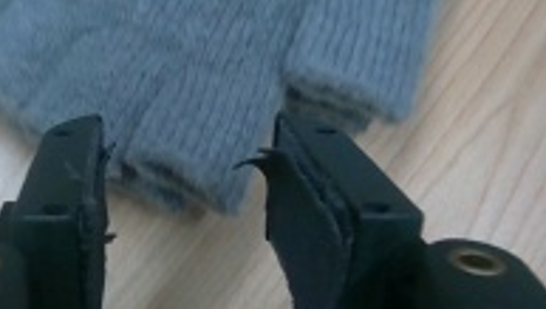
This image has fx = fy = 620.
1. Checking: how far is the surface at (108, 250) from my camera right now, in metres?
Approximately 0.131 m.
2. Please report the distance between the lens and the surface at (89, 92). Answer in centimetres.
Estimated at 13.3 cm.
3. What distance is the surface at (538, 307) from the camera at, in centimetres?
Maybe 7.2 cm.
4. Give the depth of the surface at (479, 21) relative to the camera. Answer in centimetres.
The depth is 17.6 cm.
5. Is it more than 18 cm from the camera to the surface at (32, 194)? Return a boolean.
false
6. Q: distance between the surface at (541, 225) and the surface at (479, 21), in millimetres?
The distance is about 56 mm.
